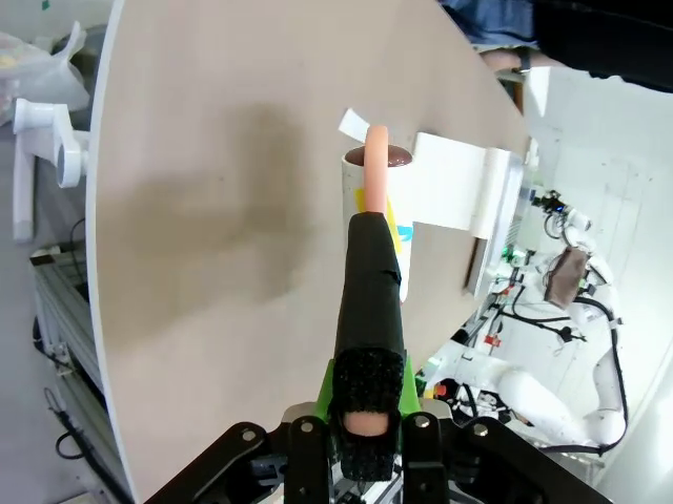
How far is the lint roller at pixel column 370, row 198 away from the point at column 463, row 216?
Around 28.6 cm.
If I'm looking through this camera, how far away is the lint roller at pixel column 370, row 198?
Maybe 18.0 cm.
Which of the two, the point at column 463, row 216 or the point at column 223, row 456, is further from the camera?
The point at column 463, row 216, it's more distant.
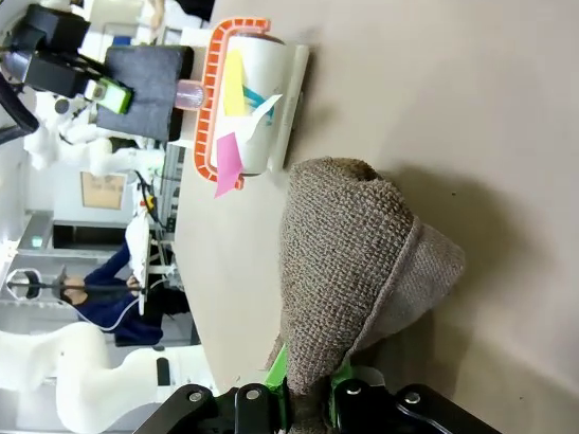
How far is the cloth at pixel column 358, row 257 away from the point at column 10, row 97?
Around 38.8 cm.
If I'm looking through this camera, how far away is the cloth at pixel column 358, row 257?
Maybe 10.9 cm.
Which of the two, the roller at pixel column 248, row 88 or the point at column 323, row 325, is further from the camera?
The roller at pixel column 248, row 88, it's more distant.
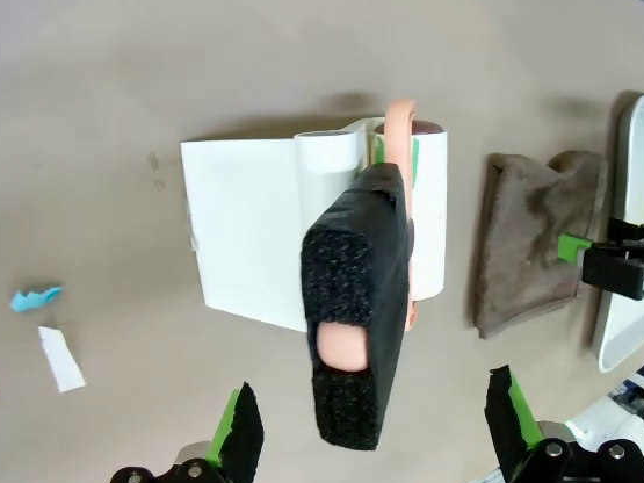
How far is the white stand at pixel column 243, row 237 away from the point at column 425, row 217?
Around 10.3 cm.
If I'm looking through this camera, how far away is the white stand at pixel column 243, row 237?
Maybe 22.1 cm.
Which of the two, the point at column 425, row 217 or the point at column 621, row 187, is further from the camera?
The point at column 621, row 187, it's more distant.
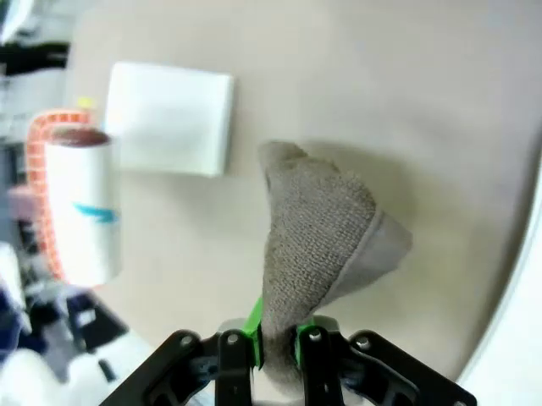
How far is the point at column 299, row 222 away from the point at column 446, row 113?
Around 18.1 cm.
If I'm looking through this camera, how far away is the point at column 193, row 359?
Maybe 9.7 cm.
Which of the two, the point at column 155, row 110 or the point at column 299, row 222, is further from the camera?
The point at column 155, row 110, it's more distant.
